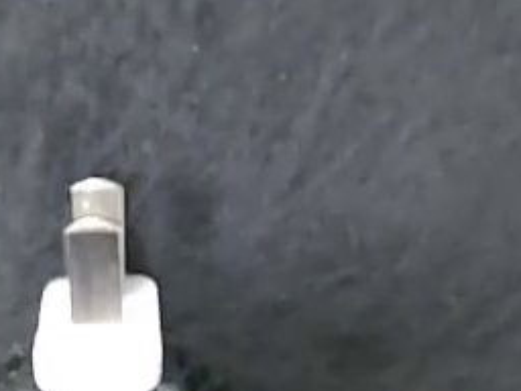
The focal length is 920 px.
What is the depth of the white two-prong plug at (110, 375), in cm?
11.9
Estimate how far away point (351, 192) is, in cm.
11.4
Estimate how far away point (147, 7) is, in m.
0.105
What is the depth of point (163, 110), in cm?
11.0
